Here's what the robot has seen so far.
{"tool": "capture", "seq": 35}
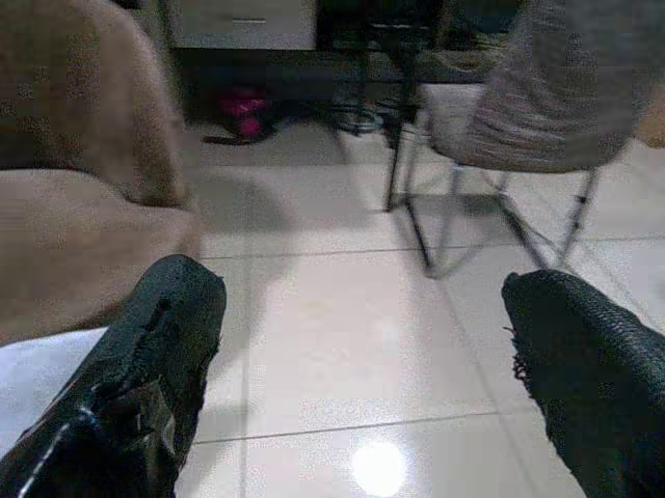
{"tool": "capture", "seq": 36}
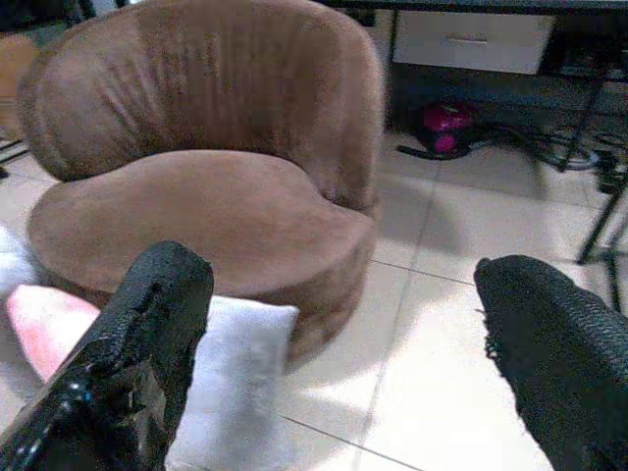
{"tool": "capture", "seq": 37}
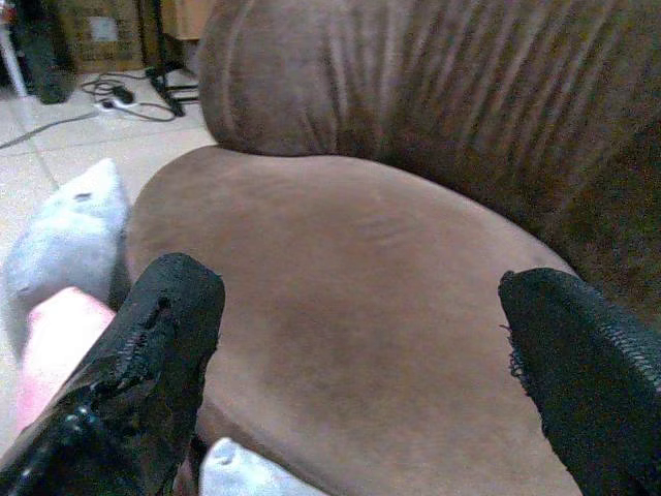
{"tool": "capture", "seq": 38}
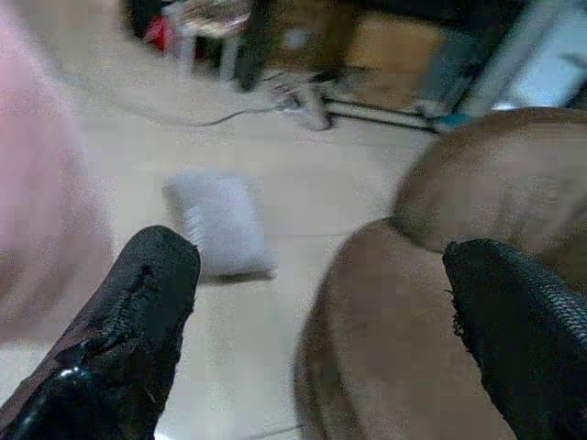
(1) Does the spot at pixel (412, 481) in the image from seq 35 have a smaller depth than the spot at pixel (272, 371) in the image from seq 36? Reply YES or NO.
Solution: NO.
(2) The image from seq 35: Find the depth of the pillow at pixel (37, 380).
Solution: Roughly 53.8 cm.
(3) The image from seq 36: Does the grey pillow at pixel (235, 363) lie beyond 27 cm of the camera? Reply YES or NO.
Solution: YES.
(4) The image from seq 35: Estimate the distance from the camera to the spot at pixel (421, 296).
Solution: Roughly 112.1 cm.
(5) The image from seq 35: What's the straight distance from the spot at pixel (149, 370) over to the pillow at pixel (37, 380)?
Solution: Roughly 61.1 cm.
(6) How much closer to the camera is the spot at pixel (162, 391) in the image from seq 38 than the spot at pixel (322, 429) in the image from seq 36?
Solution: 75.1 cm.
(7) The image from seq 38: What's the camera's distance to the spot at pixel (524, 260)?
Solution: Roughly 8.1 cm.
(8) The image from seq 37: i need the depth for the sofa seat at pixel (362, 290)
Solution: Roughly 42.2 cm.
